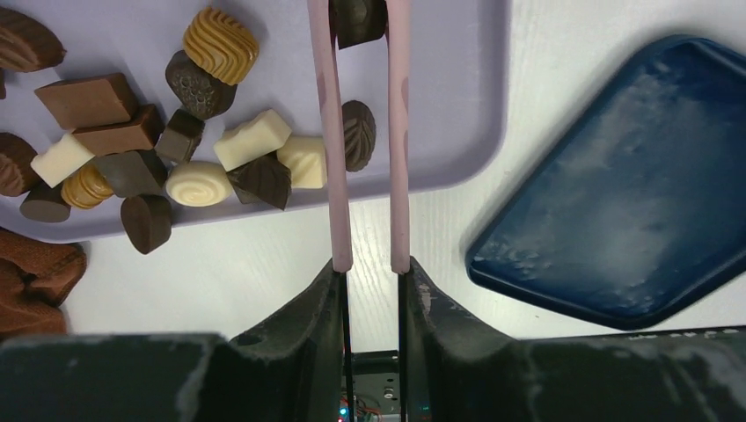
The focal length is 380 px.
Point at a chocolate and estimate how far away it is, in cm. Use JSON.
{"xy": [146, 208], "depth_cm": 20.9}
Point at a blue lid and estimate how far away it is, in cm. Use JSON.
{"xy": [612, 242], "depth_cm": 26.1}
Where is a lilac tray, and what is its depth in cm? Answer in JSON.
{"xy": [120, 35], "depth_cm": 17.3}
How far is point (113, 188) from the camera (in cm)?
20.8
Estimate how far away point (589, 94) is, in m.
0.20
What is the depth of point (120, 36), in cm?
17.3
